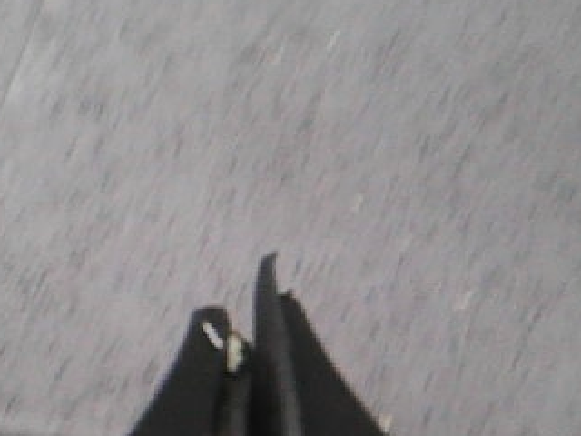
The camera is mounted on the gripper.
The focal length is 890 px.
1. From the camera, how far is the spot at 95,289 in cm? Tell me briefly.
Around 27.7cm.
2. The spot at 371,169 is further than the spot at 78,413 by how much in cm? Tell me briefly.
5.1cm behind.
3. What's the depth of the spot at 44,146 in this frame in cm? Tell me briefly.
Approximately 30.2cm.
4. What is the direct line distance between the spot at 78,413 and the spot at 44,146 in cm? Answer in a sentence.
They're about 9.4cm apart.
5. Quick one: depth of the spot at 440,106 in cm? Tell me briefly.
32.7cm.
6. From this vantage point, how far off is the spot at 402,117 in cm? Tell me briefly.
Roughly 32.3cm.
